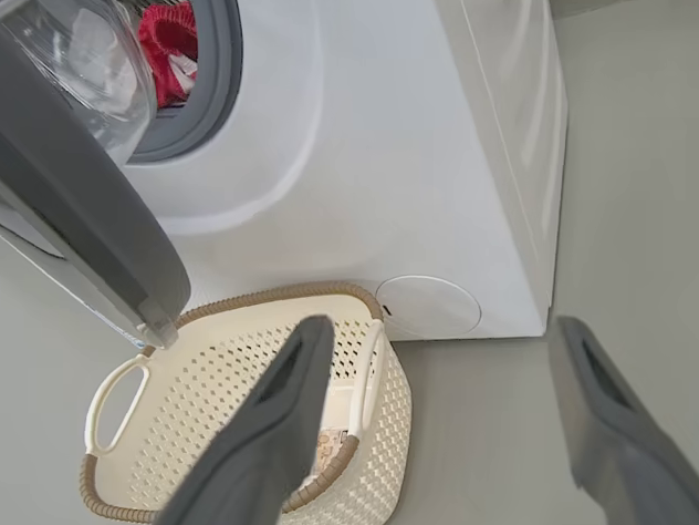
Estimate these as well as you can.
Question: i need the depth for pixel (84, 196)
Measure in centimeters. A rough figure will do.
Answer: ~23 cm

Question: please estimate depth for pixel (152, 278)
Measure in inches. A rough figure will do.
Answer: ~11 in

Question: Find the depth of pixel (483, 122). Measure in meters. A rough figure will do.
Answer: ~0.38 m

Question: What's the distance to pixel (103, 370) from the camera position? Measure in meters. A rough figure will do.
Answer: ~0.85 m

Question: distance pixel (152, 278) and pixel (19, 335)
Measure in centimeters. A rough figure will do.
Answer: ~91 cm

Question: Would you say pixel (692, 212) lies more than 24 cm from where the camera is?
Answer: yes

